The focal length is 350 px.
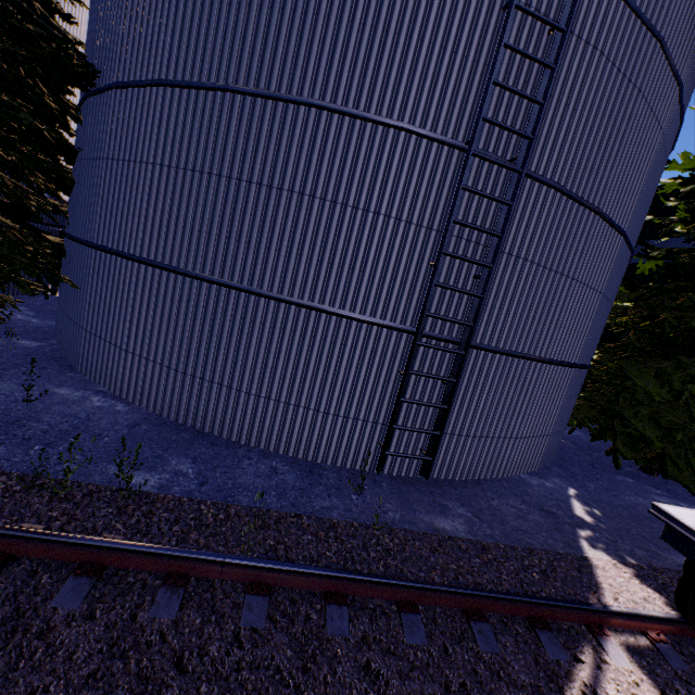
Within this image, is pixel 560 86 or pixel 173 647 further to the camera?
pixel 560 86

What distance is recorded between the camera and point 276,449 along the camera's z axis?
6453 mm

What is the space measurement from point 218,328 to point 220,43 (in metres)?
4.66

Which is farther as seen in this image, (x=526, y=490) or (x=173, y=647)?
(x=526, y=490)

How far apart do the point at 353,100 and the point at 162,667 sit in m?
7.07

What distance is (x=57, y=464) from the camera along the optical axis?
186 inches

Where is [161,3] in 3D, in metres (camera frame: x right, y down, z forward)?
(-3.24, -5.98, 6.05)

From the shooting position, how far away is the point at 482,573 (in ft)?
14.6

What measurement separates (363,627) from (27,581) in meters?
3.00

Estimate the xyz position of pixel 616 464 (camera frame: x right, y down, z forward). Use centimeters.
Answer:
(753, 327, 974)

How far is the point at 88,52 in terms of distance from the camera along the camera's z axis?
7949 mm

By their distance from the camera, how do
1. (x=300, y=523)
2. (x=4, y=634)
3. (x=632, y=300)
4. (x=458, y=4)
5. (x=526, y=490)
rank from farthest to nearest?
(x=632, y=300) > (x=526, y=490) > (x=458, y=4) > (x=300, y=523) > (x=4, y=634)

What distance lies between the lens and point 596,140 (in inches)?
251

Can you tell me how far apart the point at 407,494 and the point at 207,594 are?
3.76m

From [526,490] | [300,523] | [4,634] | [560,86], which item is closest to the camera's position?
[4,634]

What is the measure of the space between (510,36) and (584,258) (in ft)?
13.7

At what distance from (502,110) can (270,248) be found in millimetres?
4391

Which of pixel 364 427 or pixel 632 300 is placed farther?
pixel 632 300

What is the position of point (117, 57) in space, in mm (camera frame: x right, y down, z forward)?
(-4415, -5584, 6680)

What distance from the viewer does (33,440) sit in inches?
200

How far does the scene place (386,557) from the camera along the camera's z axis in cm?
432

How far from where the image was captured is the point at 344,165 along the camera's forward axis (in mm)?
5621

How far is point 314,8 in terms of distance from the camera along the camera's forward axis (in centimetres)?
531
